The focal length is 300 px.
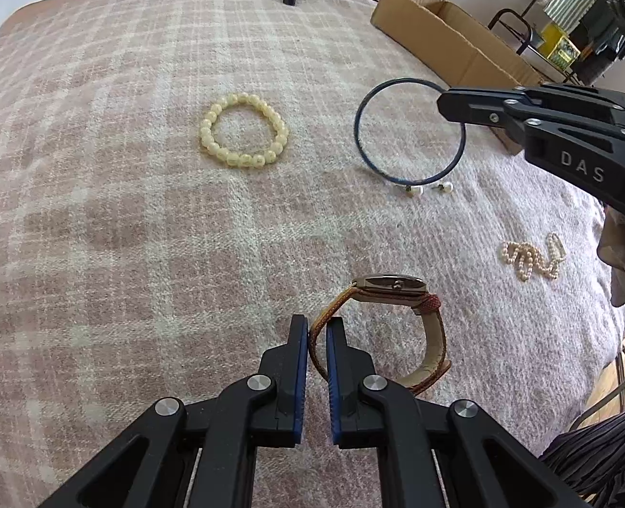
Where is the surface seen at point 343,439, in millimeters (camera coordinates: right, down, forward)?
(8, 47, 64)

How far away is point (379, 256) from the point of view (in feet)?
0.543

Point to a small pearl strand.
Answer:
(531,259)

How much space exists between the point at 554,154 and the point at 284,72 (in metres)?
0.201

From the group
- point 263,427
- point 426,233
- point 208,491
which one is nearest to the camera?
point 208,491

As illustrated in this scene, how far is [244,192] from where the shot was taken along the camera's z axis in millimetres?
159

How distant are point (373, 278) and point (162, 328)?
9.8cm

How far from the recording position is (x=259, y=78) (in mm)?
195

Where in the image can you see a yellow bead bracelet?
[244, 137]

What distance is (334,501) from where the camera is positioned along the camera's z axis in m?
0.111

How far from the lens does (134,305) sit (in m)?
0.123

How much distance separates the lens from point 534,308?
0.187 m

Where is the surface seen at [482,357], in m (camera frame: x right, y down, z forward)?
(0.109, 0.067, 0.159)

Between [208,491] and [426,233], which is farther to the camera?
[426,233]

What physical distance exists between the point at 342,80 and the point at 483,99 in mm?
131

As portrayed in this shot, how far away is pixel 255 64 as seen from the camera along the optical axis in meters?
0.202

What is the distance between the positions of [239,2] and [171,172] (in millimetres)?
267

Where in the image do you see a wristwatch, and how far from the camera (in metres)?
[390, 285], 0.114 metres

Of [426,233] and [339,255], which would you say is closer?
[339,255]

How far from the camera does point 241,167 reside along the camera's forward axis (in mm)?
164
